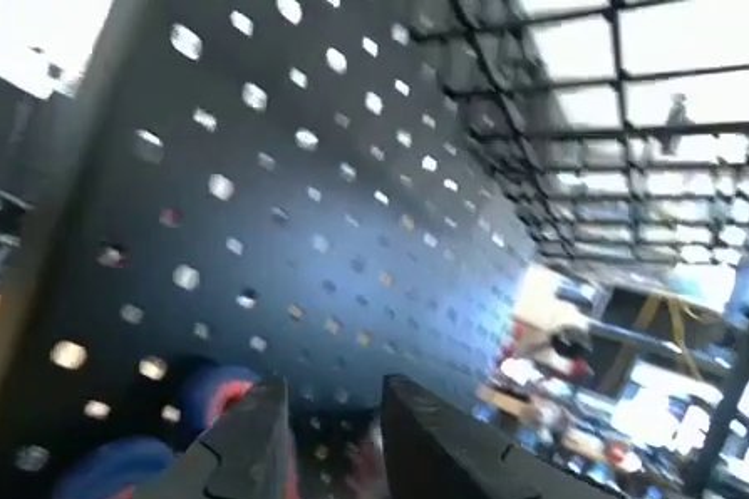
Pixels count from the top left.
You point straight at the peg board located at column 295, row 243 after moving 11 mm to the left and 13 mm up.
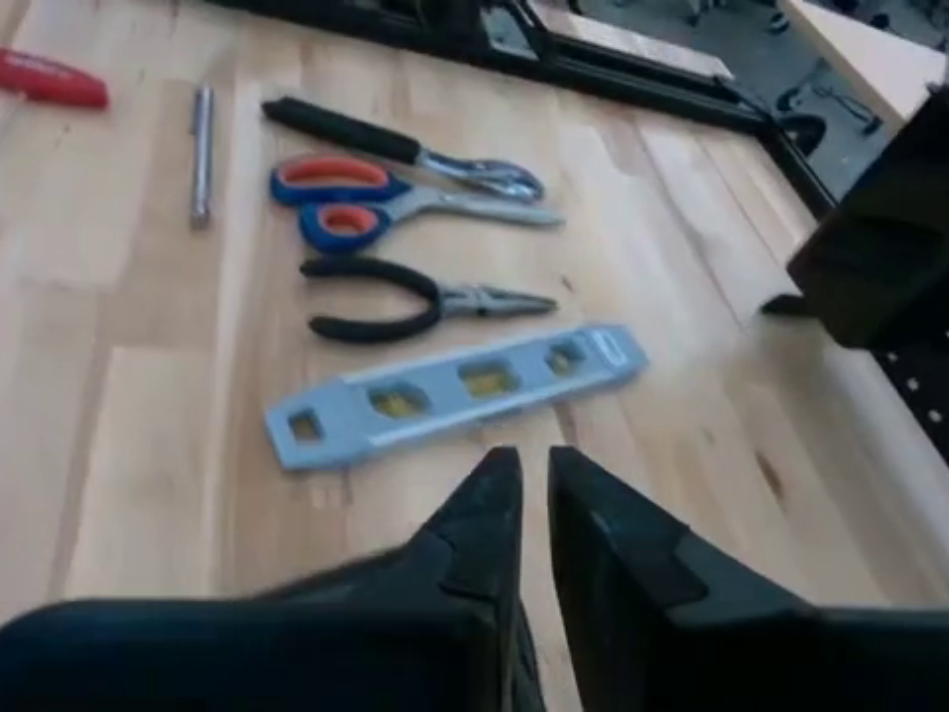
You point straight at the scissors located at column 345, row 190 after moving 91 mm to the left and 14 mm up.
